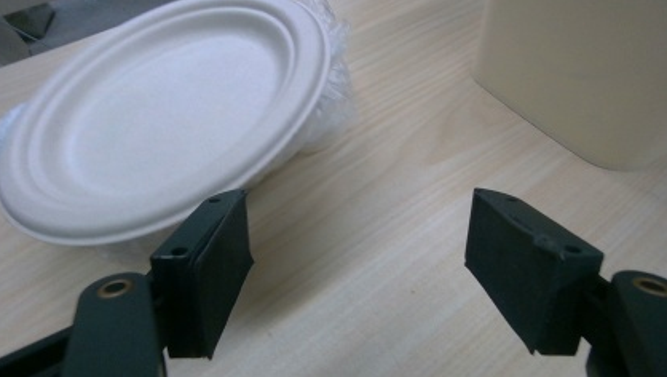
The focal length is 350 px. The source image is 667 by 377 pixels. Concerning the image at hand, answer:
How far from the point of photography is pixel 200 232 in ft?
0.249

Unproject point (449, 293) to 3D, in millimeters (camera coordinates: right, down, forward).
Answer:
(60, 55, 180)

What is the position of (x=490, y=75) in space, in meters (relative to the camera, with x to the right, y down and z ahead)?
(0.119, -0.085, 0.261)

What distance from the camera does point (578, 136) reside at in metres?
0.220

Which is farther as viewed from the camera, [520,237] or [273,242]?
[273,242]

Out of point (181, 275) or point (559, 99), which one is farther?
point (559, 99)

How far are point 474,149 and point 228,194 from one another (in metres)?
0.191

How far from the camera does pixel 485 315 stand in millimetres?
172

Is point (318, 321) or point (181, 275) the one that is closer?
point (181, 275)

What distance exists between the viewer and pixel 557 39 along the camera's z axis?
201mm

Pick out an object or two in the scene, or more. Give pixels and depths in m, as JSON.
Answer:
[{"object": "plates", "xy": [153, 117], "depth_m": 0.186}]

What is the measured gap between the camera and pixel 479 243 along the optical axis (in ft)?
0.314

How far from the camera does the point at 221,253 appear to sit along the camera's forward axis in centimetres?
8.0

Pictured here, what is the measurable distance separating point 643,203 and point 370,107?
0.600ft

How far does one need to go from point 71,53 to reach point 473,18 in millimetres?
409

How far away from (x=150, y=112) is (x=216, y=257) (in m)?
0.145

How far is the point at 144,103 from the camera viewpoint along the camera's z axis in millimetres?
193

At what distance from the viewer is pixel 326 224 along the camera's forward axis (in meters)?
0.210
